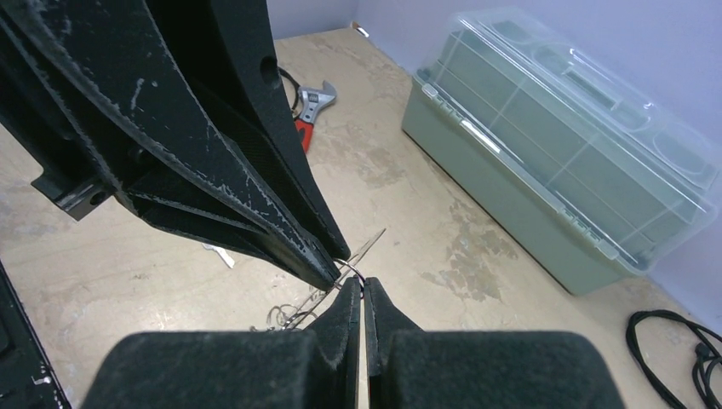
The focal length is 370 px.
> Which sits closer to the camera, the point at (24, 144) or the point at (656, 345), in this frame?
point at (24, 144)
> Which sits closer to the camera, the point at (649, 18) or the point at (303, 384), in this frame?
point at (303, 384)
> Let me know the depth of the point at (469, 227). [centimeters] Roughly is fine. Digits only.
57
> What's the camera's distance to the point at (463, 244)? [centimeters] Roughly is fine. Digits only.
54
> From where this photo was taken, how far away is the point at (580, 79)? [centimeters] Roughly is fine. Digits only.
49
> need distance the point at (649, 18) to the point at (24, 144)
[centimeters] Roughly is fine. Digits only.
67
